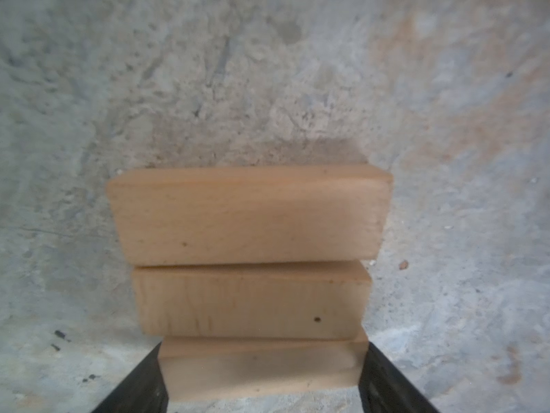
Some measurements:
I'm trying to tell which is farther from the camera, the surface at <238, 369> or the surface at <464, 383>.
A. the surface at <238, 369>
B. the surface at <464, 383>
B
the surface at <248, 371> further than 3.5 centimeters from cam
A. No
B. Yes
B
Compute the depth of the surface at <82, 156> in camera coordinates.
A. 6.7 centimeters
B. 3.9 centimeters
A
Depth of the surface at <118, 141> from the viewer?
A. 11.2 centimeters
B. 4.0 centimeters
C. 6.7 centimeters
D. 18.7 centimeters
C
